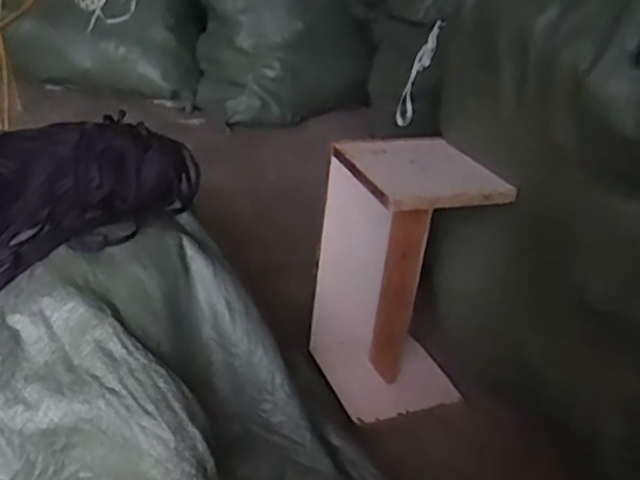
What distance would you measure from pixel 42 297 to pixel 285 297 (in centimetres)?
84.5

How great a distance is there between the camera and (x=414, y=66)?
1540 mm

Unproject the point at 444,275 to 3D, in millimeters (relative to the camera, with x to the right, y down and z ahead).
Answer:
(218, 62, 1126)

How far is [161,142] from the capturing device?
0.854 meters

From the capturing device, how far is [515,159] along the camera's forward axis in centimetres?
90.0

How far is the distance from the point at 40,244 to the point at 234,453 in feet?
1.192

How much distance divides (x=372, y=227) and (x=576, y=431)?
1.431 feet

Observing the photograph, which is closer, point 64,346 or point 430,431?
point 64,346

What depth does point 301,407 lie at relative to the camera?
879 mm

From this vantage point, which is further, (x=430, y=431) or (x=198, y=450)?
(x=430, y=431)

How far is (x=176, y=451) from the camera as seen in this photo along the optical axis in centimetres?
63.7

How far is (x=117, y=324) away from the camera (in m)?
0.683

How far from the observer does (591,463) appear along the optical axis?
0.949m

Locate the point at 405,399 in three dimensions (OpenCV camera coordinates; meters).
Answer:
(0.157, 0.294, 1.195)

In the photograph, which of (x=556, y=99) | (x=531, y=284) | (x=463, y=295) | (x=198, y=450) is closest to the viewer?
(x=198, y=450)

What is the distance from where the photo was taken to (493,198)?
3.062ft

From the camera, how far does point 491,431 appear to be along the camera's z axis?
1.061 meters

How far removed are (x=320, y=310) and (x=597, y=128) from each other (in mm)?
570

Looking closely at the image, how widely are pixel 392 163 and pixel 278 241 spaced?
0.536 m

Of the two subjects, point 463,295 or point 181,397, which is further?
point 463,295

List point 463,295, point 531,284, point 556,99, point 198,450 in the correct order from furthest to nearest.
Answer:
1. point 463,295
2. point 531,284
3. point 556,99
4. point 198,450

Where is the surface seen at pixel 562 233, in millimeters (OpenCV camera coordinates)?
(353, -9, 934)

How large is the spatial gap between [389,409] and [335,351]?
15.5cm
